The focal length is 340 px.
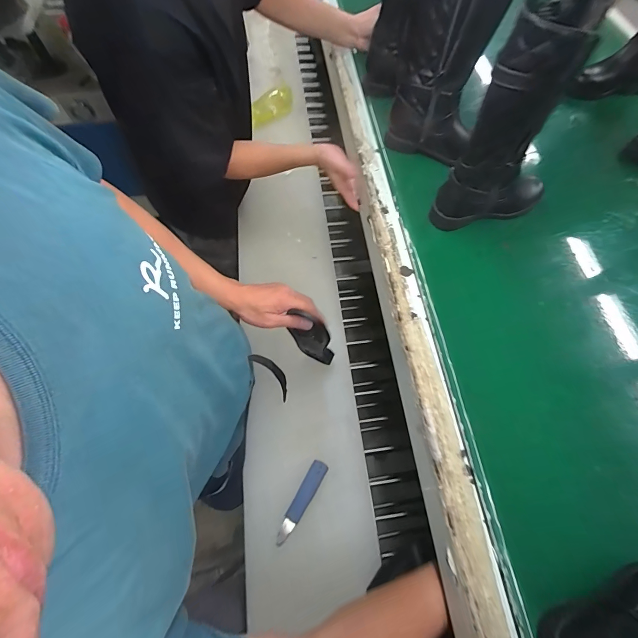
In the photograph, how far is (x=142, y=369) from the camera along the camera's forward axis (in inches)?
9.79

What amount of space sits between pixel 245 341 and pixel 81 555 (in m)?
0.350

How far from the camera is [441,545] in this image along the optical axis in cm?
38.4

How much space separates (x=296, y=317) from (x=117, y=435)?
361 mm

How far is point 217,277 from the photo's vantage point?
0.556 metres

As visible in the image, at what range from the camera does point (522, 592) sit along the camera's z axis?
1.176ft

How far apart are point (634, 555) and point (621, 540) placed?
1.6 centimetres

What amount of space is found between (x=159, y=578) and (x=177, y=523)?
0.131 feet

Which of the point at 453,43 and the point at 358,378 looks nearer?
the point at 453,43

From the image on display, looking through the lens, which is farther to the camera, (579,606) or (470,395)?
(470,395)

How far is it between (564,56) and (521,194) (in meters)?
0.232

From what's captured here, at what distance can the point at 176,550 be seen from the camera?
10.73 inches

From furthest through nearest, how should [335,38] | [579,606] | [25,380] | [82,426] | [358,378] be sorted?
1. [358,378]
2. [335,38]
3. [579,606]
4. [82,426]
5. [25,380]

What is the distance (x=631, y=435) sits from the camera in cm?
42.0

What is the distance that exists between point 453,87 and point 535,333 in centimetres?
40.7

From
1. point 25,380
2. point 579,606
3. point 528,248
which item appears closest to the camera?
point 25,380

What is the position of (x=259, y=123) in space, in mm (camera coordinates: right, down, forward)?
(-202, -672, 1155)

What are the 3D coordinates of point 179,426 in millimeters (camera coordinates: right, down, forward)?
(-118, 92, 294)

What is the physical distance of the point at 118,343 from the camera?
0.231 metres

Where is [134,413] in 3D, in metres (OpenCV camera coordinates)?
(-0.125, 0.064, 0.235)

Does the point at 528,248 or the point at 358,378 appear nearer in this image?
the point at 528,248

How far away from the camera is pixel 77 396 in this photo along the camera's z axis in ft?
0.640

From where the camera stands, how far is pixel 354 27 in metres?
0.720
